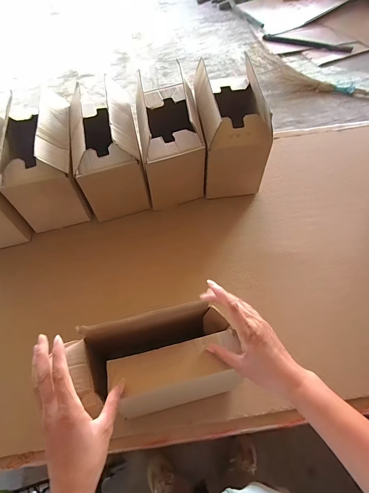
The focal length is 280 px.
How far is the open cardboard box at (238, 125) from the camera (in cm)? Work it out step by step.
Edge pixels: (201, 58), (216, 198)
Physical size ≈ 32.5 cm
Size in pixels = √((216 - 201)² + (198 - 58)²) = 141 px
Depth = focal length · physical size / size in pixels = 280 · 32.5 / 141 = 64.5 cm
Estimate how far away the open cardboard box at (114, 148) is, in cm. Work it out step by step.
Edge pixels: (77, 83), (105, 221)
Physical size ≈ 32.2 cm
Size in pixels = √((105 - 77)² + (221 - 83)²) = 141 px
Depth = focal length · physical size / size in pixels = 280 · 32.2 / 141 = 63.9 cm
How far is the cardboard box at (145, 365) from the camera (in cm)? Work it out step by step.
Edge pixels: (71, 378), (239, 342)
Physical size ≈ 26.4 cm
Size in pixels = √((239 - 71)² + (378 - 342)²) = 172 px
Depth = focal length · physical size / size in pixels = 280 · 26.4 / 172 = 43.0 cm
